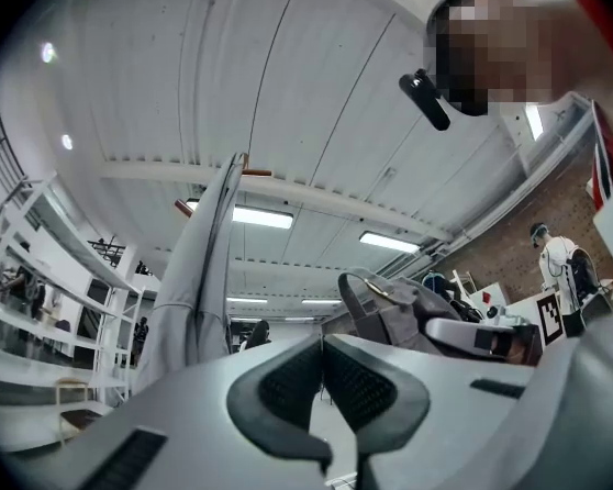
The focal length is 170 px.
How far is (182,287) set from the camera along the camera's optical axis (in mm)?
123

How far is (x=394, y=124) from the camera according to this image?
129.6 cm

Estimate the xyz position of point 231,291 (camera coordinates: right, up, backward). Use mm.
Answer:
(-2099, -1265, -4328)

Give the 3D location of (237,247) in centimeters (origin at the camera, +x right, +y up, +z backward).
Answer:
(-121.8, -4.0, -286.6)

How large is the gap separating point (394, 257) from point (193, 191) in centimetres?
379.1

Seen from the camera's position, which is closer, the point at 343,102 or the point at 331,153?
the point at 343,102

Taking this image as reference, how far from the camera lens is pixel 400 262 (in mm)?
3200

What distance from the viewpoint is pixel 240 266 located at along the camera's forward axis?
3.278 metres

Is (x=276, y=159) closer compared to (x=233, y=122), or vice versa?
(x=233, y=122)

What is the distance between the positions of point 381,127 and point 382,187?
76.6 centimetres

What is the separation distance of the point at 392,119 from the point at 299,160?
1.021 metres

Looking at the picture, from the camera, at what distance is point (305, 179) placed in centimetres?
185.5

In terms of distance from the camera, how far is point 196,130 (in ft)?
4.236

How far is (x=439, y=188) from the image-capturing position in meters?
1.873

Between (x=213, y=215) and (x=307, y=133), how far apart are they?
1.605m

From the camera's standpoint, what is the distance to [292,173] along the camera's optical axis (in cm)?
178.6

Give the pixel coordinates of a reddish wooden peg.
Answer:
(246, 171)

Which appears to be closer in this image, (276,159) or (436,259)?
(276,159)
